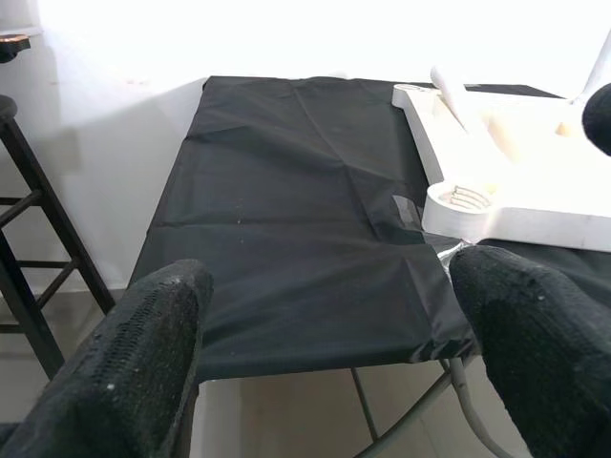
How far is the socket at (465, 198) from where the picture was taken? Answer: ~35.5 cm.
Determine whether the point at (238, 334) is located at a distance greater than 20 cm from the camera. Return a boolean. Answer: True
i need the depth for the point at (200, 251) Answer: ~30.8 cm.
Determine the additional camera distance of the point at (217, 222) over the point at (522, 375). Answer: ~27.1 cm.
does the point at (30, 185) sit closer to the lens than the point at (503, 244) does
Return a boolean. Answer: False
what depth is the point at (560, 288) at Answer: ~7.0 cm.
